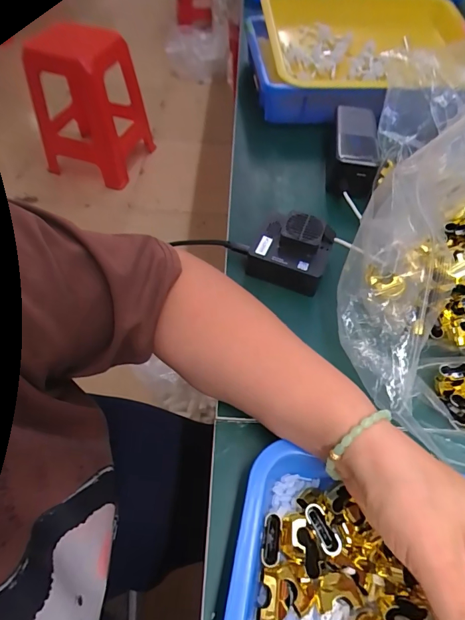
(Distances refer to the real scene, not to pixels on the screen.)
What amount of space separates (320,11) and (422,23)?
0.733 feet

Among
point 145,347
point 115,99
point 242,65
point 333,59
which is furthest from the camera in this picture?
point 115,99

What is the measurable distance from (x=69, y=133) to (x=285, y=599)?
197.0 cm

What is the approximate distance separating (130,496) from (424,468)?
48.3cm

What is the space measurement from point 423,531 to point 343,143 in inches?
16.73

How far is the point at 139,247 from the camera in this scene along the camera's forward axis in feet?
0.98

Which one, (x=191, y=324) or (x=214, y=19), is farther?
(x=214, y=19)

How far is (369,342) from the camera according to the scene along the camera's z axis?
31.7 cm

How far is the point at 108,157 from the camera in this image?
5.033 feet

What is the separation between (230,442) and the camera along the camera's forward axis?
11.85 inches

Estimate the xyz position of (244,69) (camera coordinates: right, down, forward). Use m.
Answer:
(0.022, -0.462, 0.710)

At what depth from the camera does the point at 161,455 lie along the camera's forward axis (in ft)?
1.87

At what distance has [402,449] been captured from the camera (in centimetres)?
21.0

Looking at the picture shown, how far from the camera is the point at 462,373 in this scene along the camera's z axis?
1.019 feet

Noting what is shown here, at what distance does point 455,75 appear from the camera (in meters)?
0.47

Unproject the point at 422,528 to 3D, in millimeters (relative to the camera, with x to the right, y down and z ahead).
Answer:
(96, 110, 187)

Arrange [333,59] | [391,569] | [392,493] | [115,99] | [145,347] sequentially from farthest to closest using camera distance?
[115,99] > [333,59] > [145,347] > [391,569] > [392,493]

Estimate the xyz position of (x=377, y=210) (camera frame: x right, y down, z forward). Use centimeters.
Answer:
(13.5, -9.3, 34.5)

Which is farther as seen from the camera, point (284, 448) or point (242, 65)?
point (242, 65)

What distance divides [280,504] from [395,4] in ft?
2.70

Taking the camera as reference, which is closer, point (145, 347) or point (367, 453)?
point (367, 453)

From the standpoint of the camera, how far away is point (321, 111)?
537 mm

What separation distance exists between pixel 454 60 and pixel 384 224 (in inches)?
11.34
